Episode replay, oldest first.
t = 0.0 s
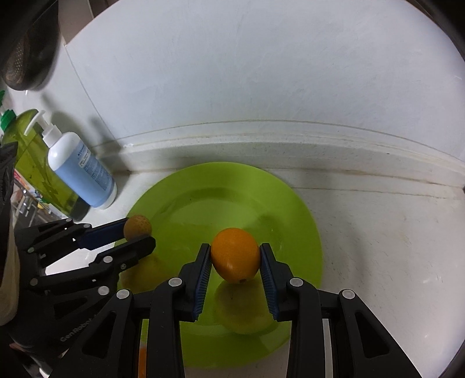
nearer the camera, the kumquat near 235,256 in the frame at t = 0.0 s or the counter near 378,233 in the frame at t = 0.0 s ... the kumquat
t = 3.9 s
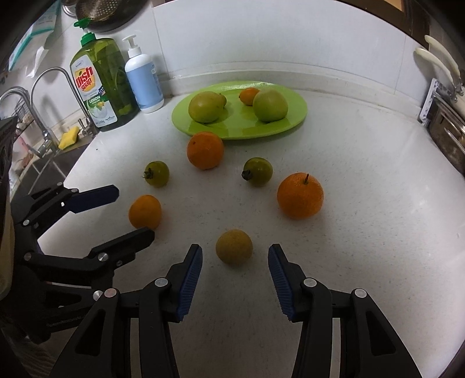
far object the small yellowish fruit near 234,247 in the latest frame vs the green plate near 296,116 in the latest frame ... the green plate
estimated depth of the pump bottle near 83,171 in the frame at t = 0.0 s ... 17 centimeters
